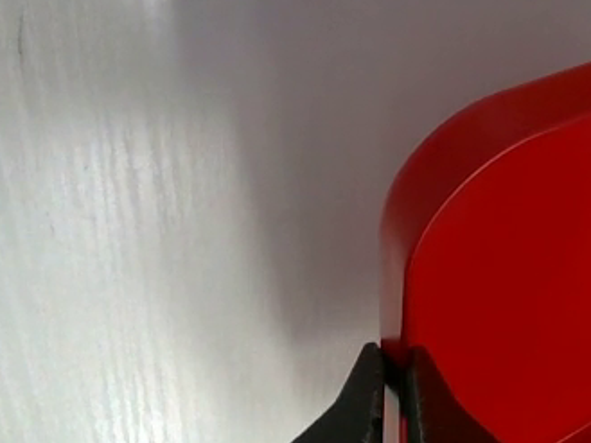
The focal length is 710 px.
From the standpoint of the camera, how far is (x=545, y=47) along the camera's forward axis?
22.6cm

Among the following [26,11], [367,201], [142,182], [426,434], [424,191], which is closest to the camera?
[426,434]

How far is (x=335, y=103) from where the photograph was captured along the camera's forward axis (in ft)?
0.685

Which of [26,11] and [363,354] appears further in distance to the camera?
[26,11]

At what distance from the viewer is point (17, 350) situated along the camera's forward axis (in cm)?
20.9

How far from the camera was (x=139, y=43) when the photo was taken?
0.182 m

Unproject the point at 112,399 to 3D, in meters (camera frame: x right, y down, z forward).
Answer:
(-0.057, 0.056, 0.229)

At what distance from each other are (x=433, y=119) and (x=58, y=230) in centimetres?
11.4

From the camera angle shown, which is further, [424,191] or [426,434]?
[424,191]

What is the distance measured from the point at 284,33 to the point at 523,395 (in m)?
0.124

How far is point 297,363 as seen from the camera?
0.826 feet

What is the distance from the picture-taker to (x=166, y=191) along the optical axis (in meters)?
0.203

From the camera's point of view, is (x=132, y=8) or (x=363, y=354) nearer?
(x=363, y=354)

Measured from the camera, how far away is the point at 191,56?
18.8cm

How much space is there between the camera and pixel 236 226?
0.709 feet

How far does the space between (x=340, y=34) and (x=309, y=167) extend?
0.040 m

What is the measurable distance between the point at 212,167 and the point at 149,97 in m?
0.026

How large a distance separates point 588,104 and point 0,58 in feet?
0.427

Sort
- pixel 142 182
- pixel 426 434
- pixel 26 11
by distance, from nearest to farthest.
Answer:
pixel 426 434
pixel 26 11
pixel 142 182

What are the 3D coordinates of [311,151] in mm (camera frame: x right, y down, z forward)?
(5, -21, 213)

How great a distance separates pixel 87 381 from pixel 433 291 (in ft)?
0.401

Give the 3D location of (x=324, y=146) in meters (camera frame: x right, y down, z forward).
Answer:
(0.009, -0.022, 0.214)

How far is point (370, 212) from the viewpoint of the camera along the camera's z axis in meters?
0.232
